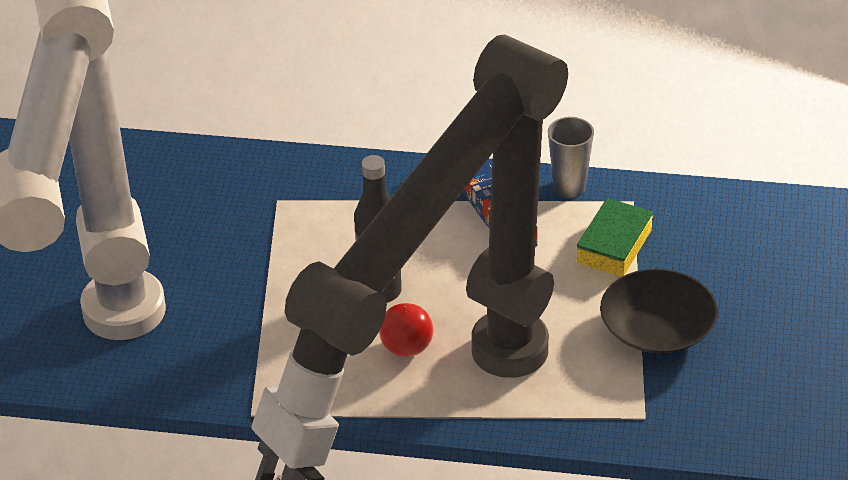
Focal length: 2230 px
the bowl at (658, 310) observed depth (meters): 3.04
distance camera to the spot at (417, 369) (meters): 2.98
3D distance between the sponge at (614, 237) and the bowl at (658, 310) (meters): 0.13
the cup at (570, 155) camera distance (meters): 3.16
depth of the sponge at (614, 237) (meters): 3.11
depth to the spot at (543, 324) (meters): 2.99
